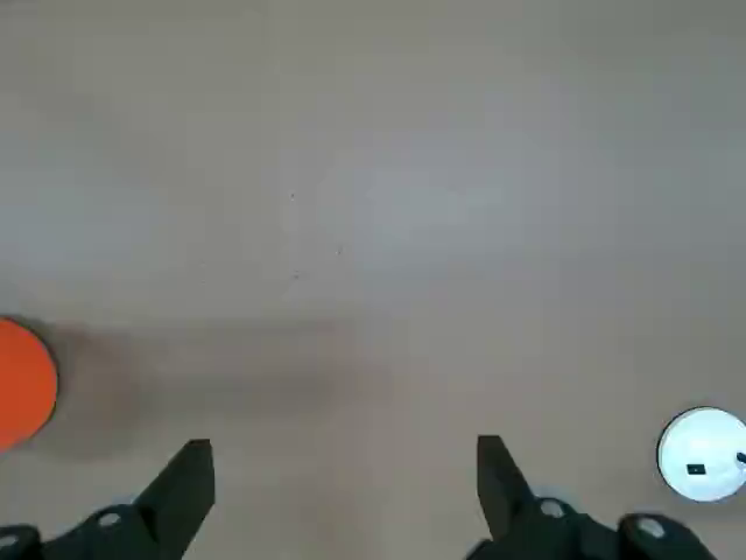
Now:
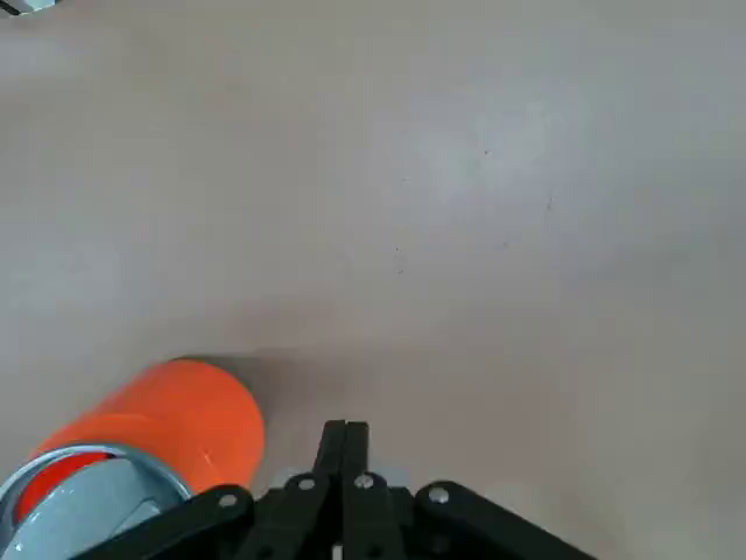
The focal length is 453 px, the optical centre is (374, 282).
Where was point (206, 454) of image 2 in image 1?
out of view
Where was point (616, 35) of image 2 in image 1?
[420, 120]
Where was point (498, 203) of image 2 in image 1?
[295, 240]
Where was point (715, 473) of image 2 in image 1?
[452, 514]
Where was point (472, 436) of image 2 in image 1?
[241, 436]
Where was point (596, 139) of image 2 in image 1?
[389, 203]
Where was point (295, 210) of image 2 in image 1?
[123, 212]
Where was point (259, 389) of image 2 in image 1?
[65, 355]
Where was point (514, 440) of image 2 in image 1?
[277, 447]
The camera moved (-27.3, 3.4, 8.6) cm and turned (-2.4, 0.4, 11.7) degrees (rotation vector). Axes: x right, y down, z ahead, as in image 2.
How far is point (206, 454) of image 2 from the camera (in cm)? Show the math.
In image 1: out of view, so can't triangulate
Depth ~ 38.9 cm
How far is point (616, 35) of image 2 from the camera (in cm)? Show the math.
In image 1: (420, 120)
Lens distortion: small
Corrected for the turn = (420, 120) rotated by (2.4, -0.4, -11.7) degrees = (381, 93)
Shift in x = 381 - 616 = -235 px
Pixels from centre = 381 - 374 = 7 px
Depth = (focal length * move right - pixels from centre * move ahead) / shift = (453 * (-27.3) - 7 * 8.6) / (-235) = (-12366.9 - 60.2) / (-235) = -12427.1 / (-235) = 52.9 cm
